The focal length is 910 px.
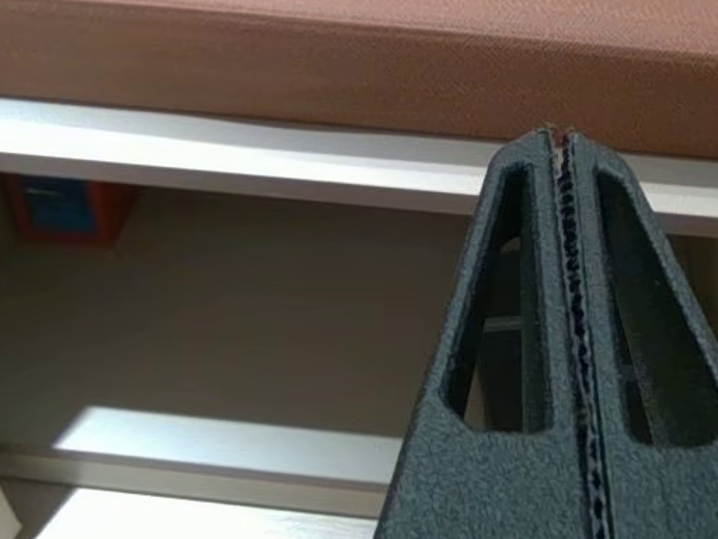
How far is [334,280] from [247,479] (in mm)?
244

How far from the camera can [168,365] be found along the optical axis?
0.958m

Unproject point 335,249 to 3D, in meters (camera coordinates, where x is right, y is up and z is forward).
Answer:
(-0.025, 0.024, 1.050)

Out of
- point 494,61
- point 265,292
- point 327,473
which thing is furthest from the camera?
point 265,292

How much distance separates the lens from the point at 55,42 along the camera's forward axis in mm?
630

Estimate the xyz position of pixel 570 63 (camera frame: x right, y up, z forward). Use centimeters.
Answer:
(13.5, 13.2, 56.5)

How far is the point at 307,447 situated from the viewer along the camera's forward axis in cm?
88.9

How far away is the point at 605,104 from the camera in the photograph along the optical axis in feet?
1.911

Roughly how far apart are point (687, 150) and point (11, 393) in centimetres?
69.1

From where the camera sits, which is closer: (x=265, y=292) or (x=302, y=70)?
(x=302, y=70)

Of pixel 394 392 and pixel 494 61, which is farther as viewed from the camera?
pixel 394 392

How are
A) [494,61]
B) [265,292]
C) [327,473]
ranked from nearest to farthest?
[494,61] → [327,473] → [265,292]

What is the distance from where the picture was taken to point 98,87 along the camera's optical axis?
25.53 inches

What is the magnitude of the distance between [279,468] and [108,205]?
1.231ft

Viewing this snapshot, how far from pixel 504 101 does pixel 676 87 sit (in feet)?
0.373

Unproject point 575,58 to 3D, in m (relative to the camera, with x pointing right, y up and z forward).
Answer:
(0.139, 0.135, 0.563)

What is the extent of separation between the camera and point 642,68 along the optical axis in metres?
0.558

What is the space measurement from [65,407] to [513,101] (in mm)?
568

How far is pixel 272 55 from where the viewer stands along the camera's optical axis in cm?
60.4

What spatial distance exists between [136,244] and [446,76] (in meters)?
0.577

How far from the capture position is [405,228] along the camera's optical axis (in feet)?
3.493

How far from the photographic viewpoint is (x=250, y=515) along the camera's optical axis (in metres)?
0.909
